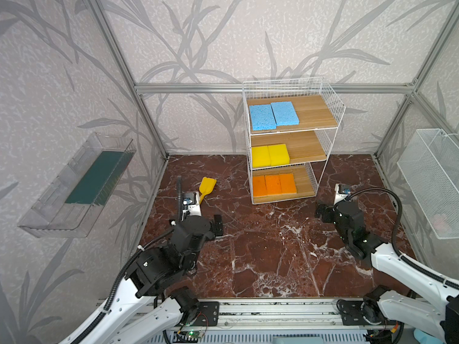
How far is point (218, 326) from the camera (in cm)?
73.4
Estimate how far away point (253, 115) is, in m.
0.750
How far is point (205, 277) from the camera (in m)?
0.829
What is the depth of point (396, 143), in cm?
114.3
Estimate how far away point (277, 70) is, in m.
0.931
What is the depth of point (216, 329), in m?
0.728
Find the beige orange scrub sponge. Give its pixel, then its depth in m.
(262, 185), 1.068 m
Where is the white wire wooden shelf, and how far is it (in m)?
(292, 124), 0.744 m
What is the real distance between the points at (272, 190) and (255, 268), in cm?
34.8
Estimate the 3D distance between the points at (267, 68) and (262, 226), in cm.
66.4
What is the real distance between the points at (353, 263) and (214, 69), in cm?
95.2
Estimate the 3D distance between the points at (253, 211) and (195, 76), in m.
0.631
